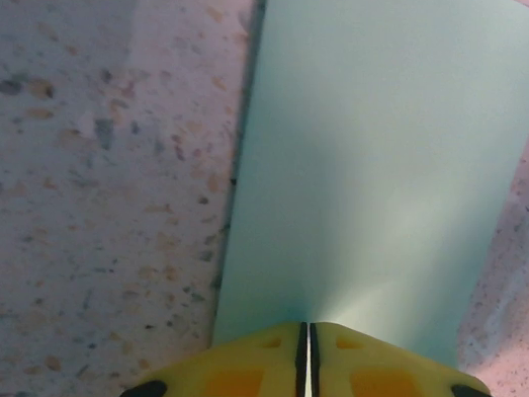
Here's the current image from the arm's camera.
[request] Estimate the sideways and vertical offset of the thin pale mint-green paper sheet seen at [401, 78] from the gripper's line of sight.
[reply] 0.8 inches to the right, then 2.2 inches up.
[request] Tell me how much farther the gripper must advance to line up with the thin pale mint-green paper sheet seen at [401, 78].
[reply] 0.7 inches.
